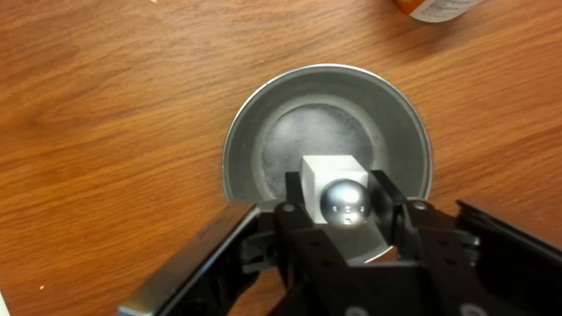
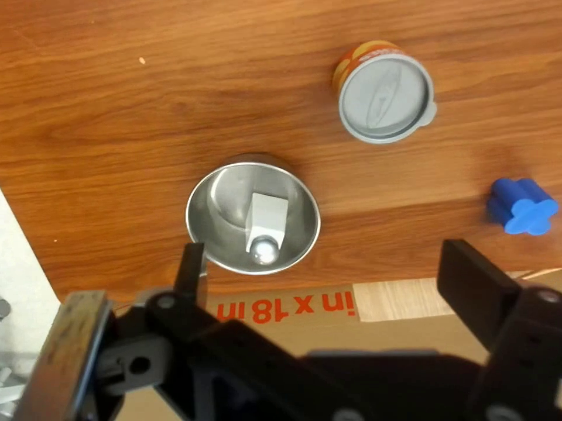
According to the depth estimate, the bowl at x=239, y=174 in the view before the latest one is 7.7 inches from the camera.
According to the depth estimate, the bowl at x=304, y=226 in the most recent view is 15.8 inches from the camera.
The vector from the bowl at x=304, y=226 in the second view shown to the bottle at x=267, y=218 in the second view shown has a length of 1.5 inches.
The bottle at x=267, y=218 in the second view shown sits 15.1 inches from the camera.
